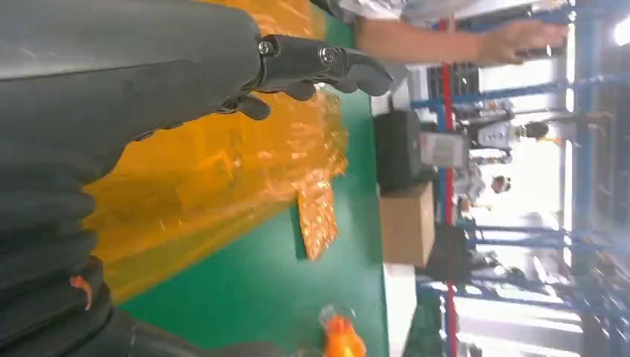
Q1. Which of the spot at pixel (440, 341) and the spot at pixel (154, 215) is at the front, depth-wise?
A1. Between the spot at pixel (440, 341) and the spot at pixel (154, 215), the one closer to the camera is the spot at pixel (154, 215).

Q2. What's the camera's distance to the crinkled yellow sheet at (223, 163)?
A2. Looking through the camera, the crinkled yellow sheet at (223, 163) is about 365 mm away.

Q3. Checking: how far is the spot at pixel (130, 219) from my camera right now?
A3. The distance between the lens and the spot at pixel (130, 219) is 265 mm.

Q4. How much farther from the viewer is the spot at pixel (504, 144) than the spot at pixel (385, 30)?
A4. Depth-wise, the spot at pixel (504, 144) exceeds the spot at pixel (385, 30) by 2328 mm.

